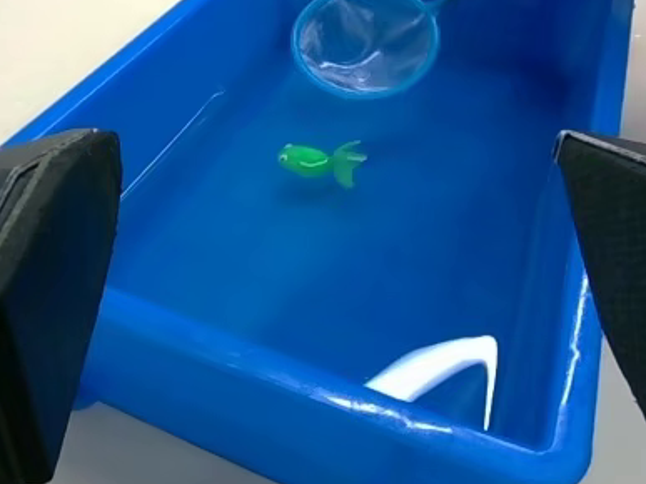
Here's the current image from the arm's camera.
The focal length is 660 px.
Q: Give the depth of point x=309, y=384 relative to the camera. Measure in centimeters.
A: Approximately 15.7 cm.
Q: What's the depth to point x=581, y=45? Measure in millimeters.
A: Approximately 305 mm.
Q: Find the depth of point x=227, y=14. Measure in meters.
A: Approximately 0.303 m.
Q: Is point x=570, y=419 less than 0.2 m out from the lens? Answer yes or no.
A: Yes.
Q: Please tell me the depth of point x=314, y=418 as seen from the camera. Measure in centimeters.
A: Approximately 16.3 cm.
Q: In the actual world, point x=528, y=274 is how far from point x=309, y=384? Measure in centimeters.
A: Approximately 12.9 cm.
